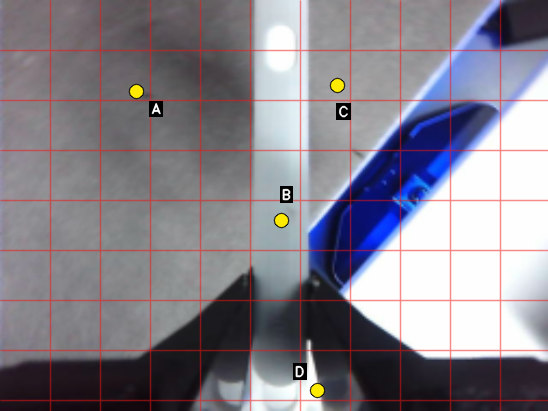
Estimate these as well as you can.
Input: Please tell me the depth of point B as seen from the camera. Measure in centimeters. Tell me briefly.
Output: Close to 11.7 centimetres.
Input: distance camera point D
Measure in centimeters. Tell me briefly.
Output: Depth: 12.4 centimetres.
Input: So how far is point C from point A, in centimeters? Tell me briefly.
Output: Straight line: 14.5 centimetres.
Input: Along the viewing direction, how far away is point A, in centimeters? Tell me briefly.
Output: It's 28.5 centimetres away.
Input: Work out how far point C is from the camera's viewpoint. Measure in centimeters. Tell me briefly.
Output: It's 27.2 centimetres away.
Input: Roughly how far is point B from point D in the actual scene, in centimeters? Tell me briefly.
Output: Best guess: 5.6 centimetres.
